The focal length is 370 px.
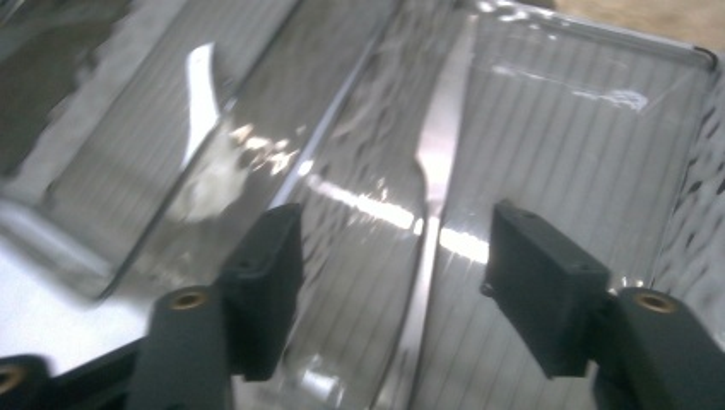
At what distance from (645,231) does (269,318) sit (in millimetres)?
196

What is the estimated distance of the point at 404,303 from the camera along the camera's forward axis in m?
0.192

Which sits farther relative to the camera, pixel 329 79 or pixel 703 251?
pixel 329 79

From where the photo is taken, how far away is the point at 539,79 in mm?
217

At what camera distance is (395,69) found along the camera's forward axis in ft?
0.701

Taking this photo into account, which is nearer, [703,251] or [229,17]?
[703,251]

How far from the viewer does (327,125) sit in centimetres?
22.7

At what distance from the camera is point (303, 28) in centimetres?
17.4

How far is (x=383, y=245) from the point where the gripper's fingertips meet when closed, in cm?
9.1

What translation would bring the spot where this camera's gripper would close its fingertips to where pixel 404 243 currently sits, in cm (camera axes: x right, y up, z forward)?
(1.4, -1.4, 8.9)

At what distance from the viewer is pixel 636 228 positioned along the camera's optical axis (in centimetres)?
18.6

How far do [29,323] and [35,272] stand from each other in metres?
0.032

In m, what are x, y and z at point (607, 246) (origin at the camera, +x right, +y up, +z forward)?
(0.123, -0.021, 0.185)

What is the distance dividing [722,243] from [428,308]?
12.0 cm

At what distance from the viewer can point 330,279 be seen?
0.661ft

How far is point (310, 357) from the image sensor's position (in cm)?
19.2

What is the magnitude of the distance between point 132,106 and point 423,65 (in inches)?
7.92

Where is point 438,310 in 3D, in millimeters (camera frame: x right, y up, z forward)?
(39, -53, 189)

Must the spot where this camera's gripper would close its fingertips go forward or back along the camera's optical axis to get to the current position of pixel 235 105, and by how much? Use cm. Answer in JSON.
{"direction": "forward", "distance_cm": 4.4}

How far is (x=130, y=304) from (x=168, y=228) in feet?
0.333

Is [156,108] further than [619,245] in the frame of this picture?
Yes

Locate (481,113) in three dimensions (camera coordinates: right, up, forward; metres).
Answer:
(0.070, 0.053, 0.216)

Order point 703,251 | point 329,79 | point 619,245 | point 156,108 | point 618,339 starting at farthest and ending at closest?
point 156,108 > point 329,79 > point 619,245 > point 703,251 > point 618,339

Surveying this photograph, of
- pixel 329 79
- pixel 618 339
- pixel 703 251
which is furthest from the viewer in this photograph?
pixel 329 79

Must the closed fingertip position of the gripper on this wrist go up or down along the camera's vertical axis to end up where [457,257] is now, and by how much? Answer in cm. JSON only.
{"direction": "down", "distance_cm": 2.1}

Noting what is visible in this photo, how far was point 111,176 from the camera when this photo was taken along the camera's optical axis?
24.5 cm

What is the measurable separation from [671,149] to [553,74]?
73 mm
